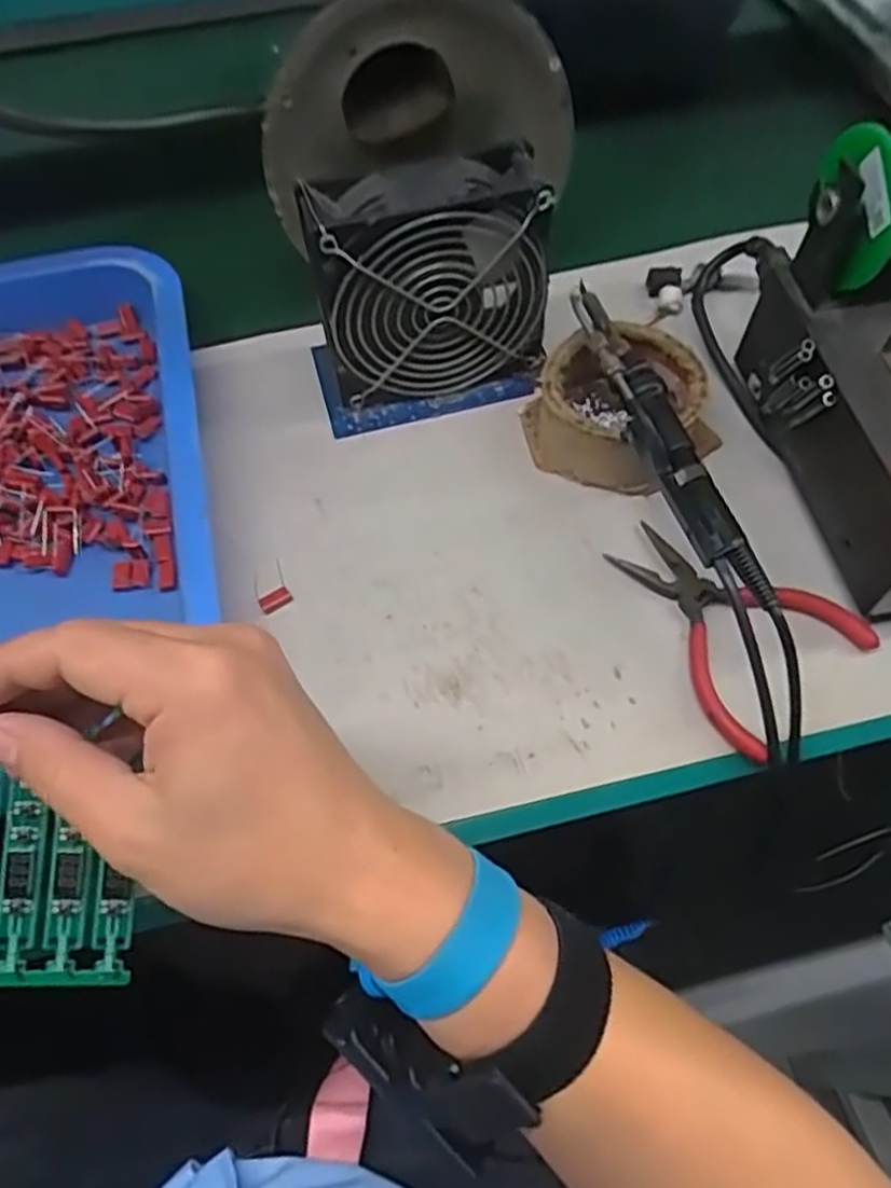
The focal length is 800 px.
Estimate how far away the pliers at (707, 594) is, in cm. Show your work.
Opposite edges: (603, 554), (878, 646)
Actual span across the view ≈ 14.1 cm
Apparent span = √((878 − 603)² + (646 − 554)²) = 290 px
Depth = focal length × actual span ÷ apparent span = 800 × 14.1 ÷ 290 = 38.9 cm
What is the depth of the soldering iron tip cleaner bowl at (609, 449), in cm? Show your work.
Opposite edges: (525, 439), (719, 439)
Actual span across the view ≈ 10.6 cm
Apparent span = 719 − 525 = 194 px
Depth = focal length × actual span ÷ apparent span = 800 × 10.6 ÷ 194 = 43.7 cm
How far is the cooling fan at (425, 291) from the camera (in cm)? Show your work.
Opposite edges: (305, 248), (555, 204)
Actual span across the view ≈ 13.5 cm
Apparent span = √((555 − 305)² + (248 − 204)²) = 254 px
Depth = focal length × actual span ÷ apparent span = 800 × 13.5 ÷ 254 = 42.5 cm
